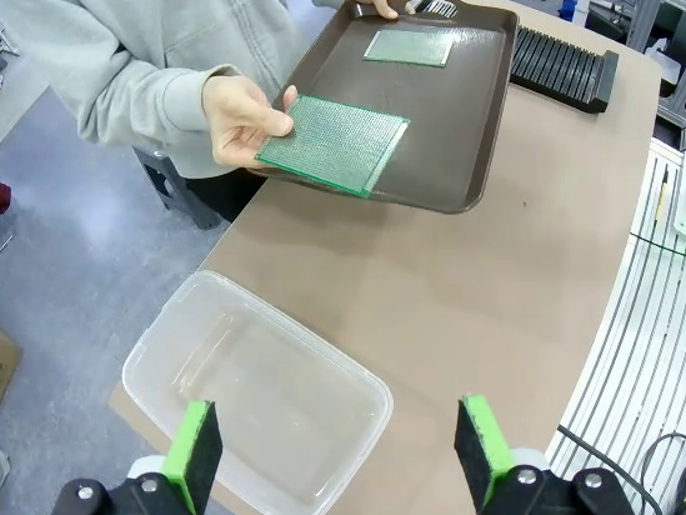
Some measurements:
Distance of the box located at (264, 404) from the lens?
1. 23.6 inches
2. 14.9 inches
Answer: 1
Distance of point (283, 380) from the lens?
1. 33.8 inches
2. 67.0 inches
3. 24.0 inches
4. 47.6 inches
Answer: 3
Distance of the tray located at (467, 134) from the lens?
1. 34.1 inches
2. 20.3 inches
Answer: 2
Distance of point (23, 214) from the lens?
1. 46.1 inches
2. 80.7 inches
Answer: 2
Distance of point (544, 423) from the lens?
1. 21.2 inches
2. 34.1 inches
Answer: 1
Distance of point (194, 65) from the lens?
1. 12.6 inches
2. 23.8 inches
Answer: 2
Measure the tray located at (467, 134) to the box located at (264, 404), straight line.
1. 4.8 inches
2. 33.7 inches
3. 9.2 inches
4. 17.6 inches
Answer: 4
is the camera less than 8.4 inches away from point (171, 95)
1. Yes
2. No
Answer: 2
